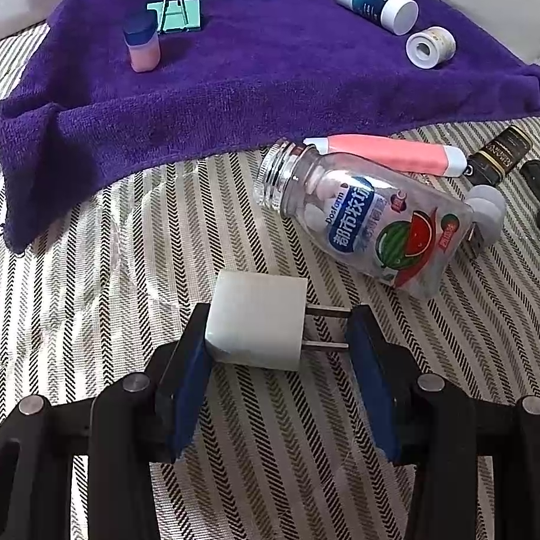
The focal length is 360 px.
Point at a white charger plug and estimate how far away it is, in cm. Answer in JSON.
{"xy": [259, 329], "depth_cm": 10.0}
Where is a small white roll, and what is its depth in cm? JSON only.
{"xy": [430, 46], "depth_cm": 22.4}
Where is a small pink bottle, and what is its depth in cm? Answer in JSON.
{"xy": [142, 46], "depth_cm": 18.5}
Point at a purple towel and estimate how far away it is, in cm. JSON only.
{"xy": [287, 78], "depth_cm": 15.3}
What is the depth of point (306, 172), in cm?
13.1
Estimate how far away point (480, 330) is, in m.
0.128
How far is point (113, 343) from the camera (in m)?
0.115
